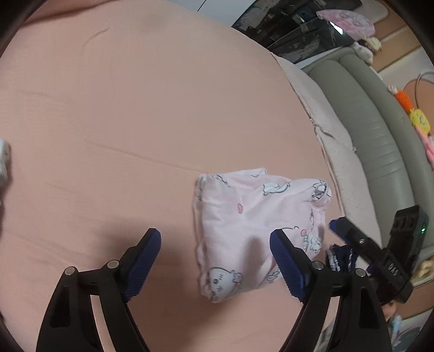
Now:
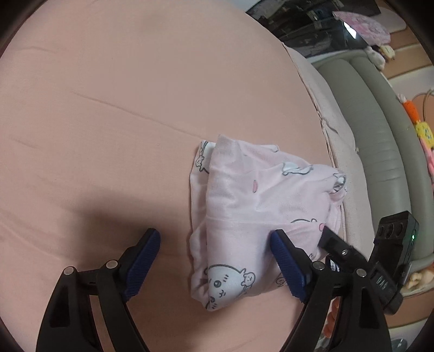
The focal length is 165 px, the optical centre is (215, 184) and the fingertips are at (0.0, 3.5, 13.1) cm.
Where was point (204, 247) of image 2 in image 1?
[206, 256]
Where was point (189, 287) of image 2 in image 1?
[199, 286]
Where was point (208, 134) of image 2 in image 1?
[206, 168]
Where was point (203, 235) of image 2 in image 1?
[205, 247]
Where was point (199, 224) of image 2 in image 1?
[201, 239]
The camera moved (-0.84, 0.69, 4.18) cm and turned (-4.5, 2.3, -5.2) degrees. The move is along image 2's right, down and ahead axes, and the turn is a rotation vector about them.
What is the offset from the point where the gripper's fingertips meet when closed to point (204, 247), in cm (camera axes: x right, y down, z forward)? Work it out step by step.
In image 1: (206, 256)
Lens distortion: too large to triangulate
Depth by eye ≈ 13.5 cm
Right of the camera ≈ -0.9 cm
Down from the camera ≈ 5.4 cm
From the fingertips = (right, down, depth) - fingertips = (-0.9, 5.4, 13.5) - (0.0, 3.5, 13.1) = (-0.9, 1.9, 0.4) cm
Would closing now pinch that exact spot? no
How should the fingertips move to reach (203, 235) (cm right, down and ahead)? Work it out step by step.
In image 1: (205, 247)
Lens distortion: small
Without the rotation = (205, 247) rotated by (4.5, -2.3, 5.2) degrees = (194, 231)
Disparity in x = 194 - 203 = -9 px, too small to triangulate
Depth by eye ≈ 13.7 cm
Right of the camera ≈ -1.0 cm
Down from the camera ≈ 4.4 cm
From the fingertips = (right, down, depth) - fingertips = (-1.0, 4.4, 13.7) - (0.0, 3.5, 13.1) = (-1.0, 0.9, 0.6) cm
Would closing now pinch that exact spot? maybe
